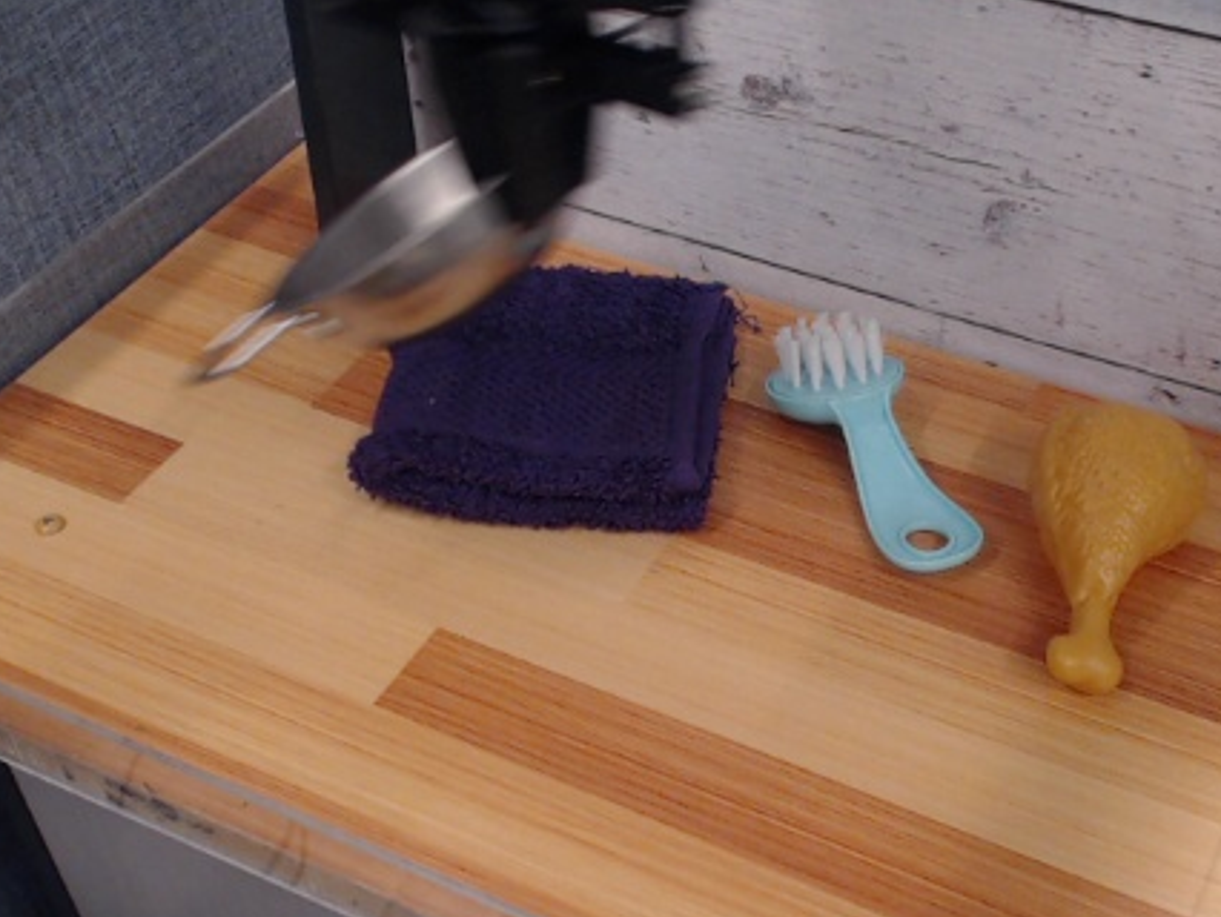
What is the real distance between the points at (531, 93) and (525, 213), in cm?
3.5
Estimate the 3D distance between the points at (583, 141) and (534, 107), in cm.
3.2
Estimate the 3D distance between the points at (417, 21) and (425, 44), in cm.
0.5
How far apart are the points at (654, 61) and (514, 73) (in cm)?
3.3
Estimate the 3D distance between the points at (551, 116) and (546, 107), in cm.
0.3
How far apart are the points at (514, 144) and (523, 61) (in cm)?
2.3
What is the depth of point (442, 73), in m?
0.40
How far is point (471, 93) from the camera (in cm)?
40.8
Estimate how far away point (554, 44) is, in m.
0.39
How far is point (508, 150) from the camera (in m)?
0.40
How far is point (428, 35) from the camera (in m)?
0.39
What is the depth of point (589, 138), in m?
0.42
